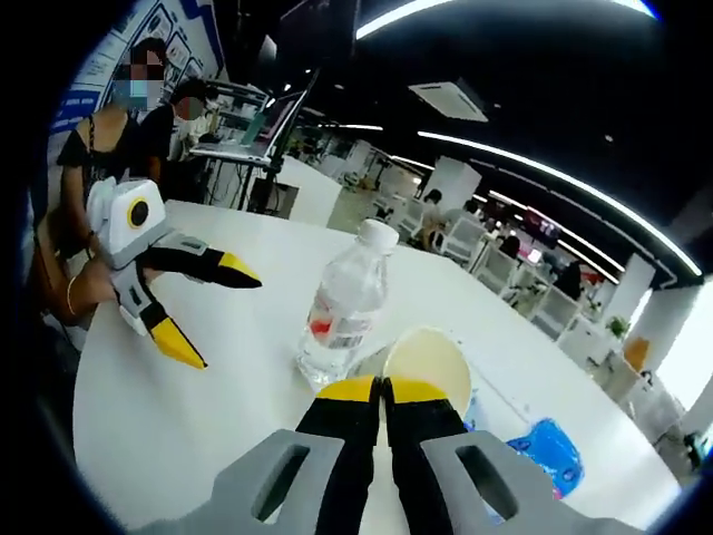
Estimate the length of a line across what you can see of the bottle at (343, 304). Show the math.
Actual span ~ 5.9 cm
Endpoints: (315, 295), (378, 316)
Span in pixels = sqrt((378 - 315)**2 + (316 - 295)**2) = 66 px
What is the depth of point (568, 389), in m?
0.428
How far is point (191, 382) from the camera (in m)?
0.153
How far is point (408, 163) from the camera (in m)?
4.753
